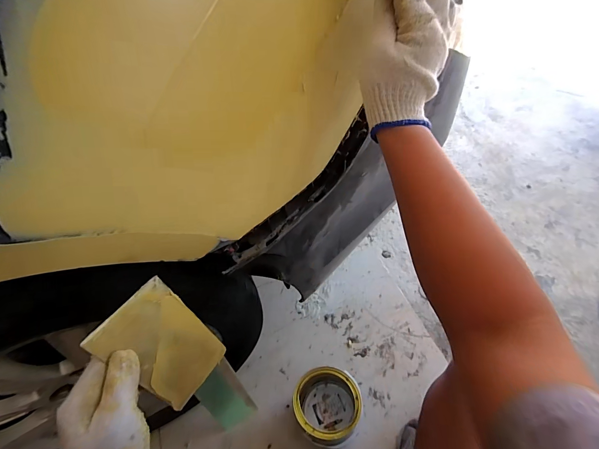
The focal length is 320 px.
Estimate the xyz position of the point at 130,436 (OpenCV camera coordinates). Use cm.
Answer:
(-15.1, 19.1, 28.8)

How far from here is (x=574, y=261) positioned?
105.2 cm

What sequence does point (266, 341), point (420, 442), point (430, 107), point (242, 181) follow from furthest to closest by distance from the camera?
point (266, 341), point (430, 107), point (420, 442), point (242, 181)

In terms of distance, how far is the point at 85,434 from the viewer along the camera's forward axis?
0.908 feet

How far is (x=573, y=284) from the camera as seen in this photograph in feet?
3.302

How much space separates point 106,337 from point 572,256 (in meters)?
1.364

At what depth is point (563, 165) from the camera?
1357mm

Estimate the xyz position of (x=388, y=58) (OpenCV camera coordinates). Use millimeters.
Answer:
(87, -161, 308)

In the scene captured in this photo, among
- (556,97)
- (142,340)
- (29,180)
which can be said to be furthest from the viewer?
(556,97)

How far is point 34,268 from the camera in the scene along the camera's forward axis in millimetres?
318

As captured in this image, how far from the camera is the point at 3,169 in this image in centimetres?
27.3

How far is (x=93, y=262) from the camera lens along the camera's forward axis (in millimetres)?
342

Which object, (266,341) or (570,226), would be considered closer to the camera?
(266,341)

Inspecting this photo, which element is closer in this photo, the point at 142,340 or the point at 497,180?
the point at 142,340

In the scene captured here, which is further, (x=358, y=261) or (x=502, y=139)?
(x=502, y=139)

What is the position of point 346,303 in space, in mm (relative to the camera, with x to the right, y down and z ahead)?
(154, 256, 1020)

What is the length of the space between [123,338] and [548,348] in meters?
0.393

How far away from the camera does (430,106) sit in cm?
57.9

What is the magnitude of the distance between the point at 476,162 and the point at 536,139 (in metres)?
0.396

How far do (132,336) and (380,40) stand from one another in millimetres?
379

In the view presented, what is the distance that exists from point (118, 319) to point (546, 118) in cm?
196.0

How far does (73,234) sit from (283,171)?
248mm

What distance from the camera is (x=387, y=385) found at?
863 mm
